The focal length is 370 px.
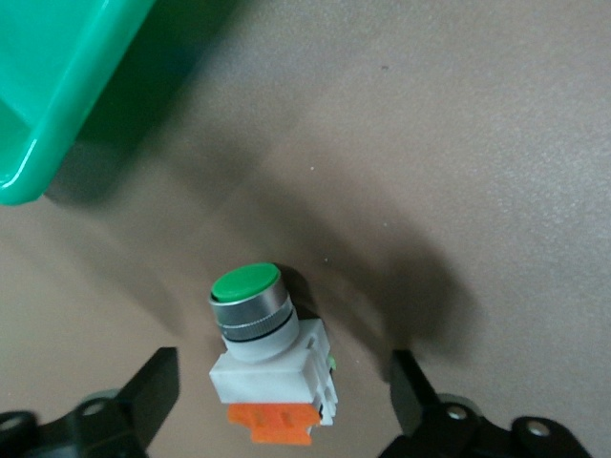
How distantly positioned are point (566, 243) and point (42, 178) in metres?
0.165

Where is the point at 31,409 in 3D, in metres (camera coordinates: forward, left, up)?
(0.222, 0.168, -0.107)

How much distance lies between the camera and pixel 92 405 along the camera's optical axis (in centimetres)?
10.7

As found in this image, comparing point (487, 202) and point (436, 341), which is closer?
point (487, 202)

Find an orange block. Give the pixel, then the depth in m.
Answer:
[278,422], 0.132 m

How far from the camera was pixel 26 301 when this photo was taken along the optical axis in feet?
0.607

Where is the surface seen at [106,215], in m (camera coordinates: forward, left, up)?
(0.150, 0.082, 0.007)

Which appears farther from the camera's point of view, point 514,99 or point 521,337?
point 521,337

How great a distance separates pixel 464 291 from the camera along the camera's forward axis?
0.123 m

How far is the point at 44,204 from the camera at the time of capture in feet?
0.514

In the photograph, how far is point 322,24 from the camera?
0.342ft

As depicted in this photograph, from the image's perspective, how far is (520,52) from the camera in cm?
9.5

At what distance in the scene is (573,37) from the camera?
91 millimetres

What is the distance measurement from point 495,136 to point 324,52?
0.055 metres

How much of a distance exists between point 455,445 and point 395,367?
0.049 meters

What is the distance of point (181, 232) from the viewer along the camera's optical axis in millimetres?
144

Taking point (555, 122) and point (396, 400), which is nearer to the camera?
point (555, 122)

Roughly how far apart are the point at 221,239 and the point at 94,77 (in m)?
0.066
